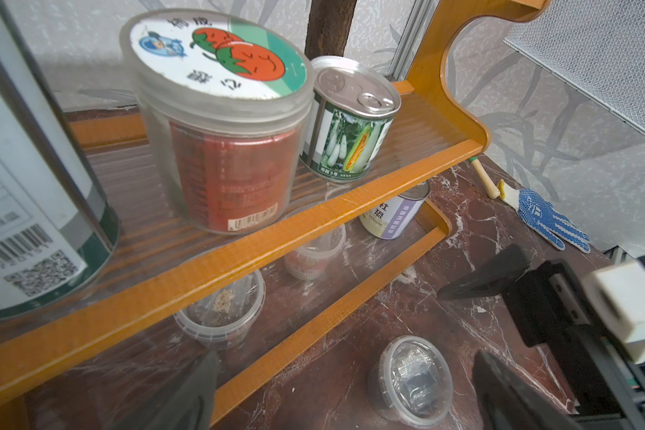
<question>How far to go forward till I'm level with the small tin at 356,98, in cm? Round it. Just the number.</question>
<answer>15</answer>
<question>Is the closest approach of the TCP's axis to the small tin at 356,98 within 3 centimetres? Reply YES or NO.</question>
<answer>NO</answer>
